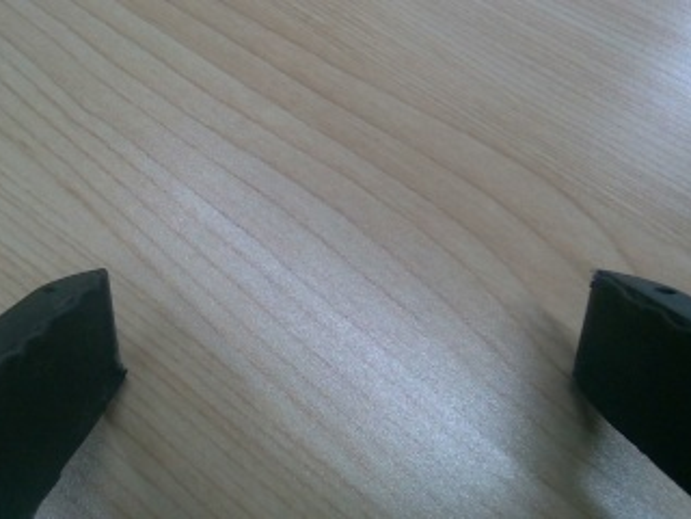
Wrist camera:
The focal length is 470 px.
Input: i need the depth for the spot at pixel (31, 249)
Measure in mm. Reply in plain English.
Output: The spot at pixel (31, 249) sits about 103 mm away.
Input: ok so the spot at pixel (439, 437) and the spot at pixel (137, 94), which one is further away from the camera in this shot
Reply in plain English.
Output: The spot at pixel (137, 94), it's more distant.
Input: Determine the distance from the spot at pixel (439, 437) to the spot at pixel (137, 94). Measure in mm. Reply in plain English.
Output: The distance is about 116 mm.
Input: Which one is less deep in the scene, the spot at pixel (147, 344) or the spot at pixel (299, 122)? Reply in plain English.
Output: The spot at pixel (147, 344) sits closer.
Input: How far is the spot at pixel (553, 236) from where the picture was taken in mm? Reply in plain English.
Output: Depth: 115 mm.
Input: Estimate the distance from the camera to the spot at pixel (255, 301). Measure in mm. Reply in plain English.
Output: 102 mm or so.
